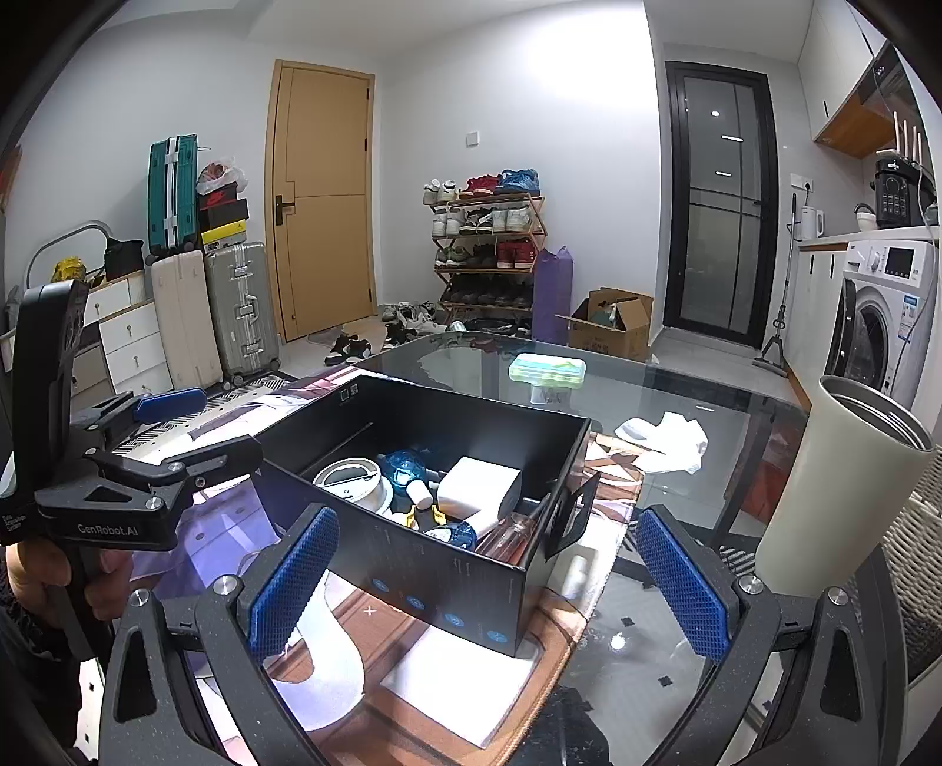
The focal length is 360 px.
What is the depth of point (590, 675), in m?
0.134
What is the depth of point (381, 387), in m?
0.260
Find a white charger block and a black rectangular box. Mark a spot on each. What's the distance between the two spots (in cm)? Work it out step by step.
White charger block: pixel (476, 485), depth ≈ 22.3 cm
Black rectangular box: pixel (482, 599), depth ≈ 12.7 cm
Gap in the image plane ≈ 2.7 cm
Depth gap = 22.3 - 12.7 = 9.6 cm
Distance = √(gap in the image plane² + depth gap²) = √(2.7² + 9.6²) = 10.0 cm
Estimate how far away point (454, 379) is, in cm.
45.6
